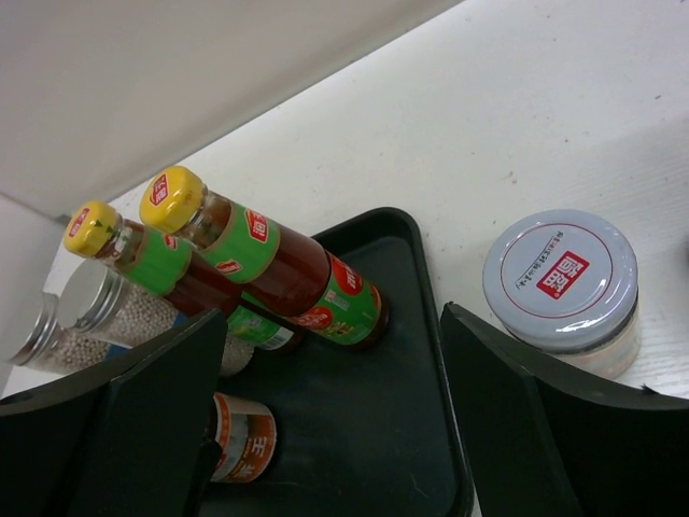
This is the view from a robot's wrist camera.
i need the depth for the grey-lidded jar at (561, 283) Answer: About 7.0 in from the camera.
Note to self: check how much farther the spot at (206, 321) is from the camera than the spot at (547, 420). Answer: About 2.3 in further away.
For this image, is the camera closer to the spot at (156, 491) or not, when compared with the spot at (580, 190)? Answer: yes
Estimate the camera's range to the spot at (148, 397). Answer: Roughly 3.6 in from the viewpoint.
What's the camera depth reading for the spot at (460, 87)? Answer: 15.4 in, roughly.
does the spot at (310, 385) sit further than 30 in away from the lens Answer: no
